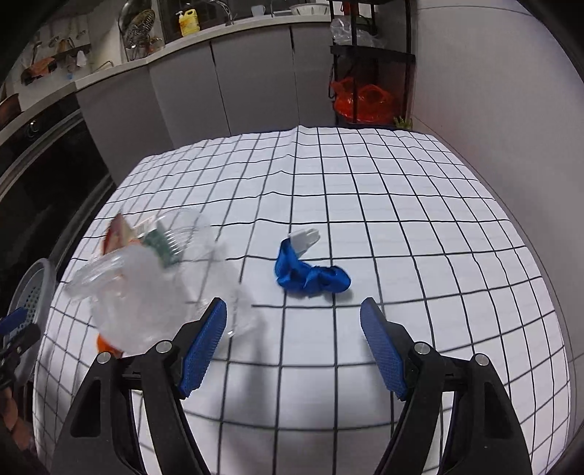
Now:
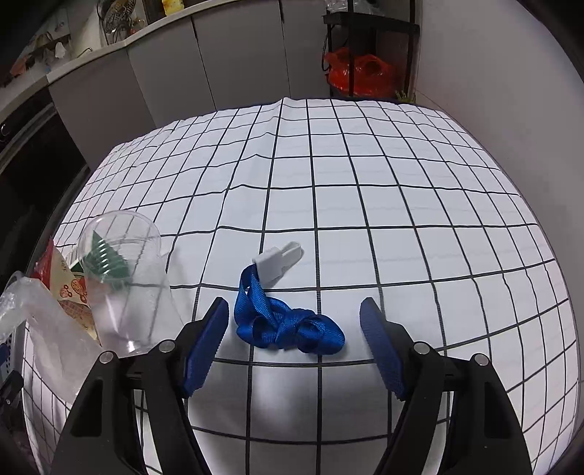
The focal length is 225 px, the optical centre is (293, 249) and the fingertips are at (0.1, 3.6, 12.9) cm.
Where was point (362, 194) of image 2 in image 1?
[361, 200]
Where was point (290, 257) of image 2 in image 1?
[311, 237]
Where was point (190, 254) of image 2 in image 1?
[235, 238]
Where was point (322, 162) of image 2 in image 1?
[331, 177]
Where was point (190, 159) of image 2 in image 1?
[225, 172]
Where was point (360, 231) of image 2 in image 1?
[359, 224]
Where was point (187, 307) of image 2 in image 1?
[235, 275]
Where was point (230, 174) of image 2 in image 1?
[261, 184]
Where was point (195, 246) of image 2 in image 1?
[238, 232]
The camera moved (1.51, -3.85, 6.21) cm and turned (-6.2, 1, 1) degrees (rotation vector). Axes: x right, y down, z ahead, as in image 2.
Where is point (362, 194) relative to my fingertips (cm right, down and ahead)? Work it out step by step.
Same point in image 1: (361, 200)
Lens distortion: small
Without the rotation = (361, 200) rotated by (6.2, -1, -1) degrees = (358, 173)
Disparity in y = 173 − 194 = -21 px
Pixels from centre = 173 − 249 = -76 px
Depth = (focal length × move down − pixels from centre × move ahead) / disparity = (225 × (-3.85) − (-76) × 6.21) / (-21) = (-866.25 − (-471.96)) / (-21) = -394.29 / (-21) = 18.8 cm
Right of the camera ≈ 6.1 cm
Down from the camera ≈ -4.8 cm
From the fingertips = (right, down, depth) − fingertips = (6.1, -4.8, 18.8) − (0.1, 3.6, 12.9) = (6.0, -8.4, 5.9) cm
Would the fingertips close on that exact spot? no
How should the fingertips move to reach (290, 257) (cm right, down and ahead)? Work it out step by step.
Same point in image 1: (311, 237)
Lens distortion: small
Without the rotation = (311, 237) rotated by (6.2, -1, -1) degrees = (307, 212)
Disparity in y = 212 − 257 = -45 px
Pixels from centre = 212 − 249 = -37 px
Depth = (focal length × move down − pixels from centre × move ahead) / disparity = (225 × (-3.85) − (-37) × 6.21) / (-45) = (-866.25 − (-229.77)) / (-45) = -636.48 / (-45) = 14.1 cm
Right of the camera = (x − centre x) × depth / focal length = (290 − 293) × 14.1 / 225 = -0.2 cm
Down from the camera = (y − centre y) × depth / focal length = (257 − 249) × 14.1 / 225 = 0.5 cm
From the fingertips = (right, down, depth) − fingertips = (-0.2, 0.5, 14.1) − (0.1, 3.6, 12.9) = (-0.3, -3.1, 1.2) cm
Would the fingertips close on that exact spot? no
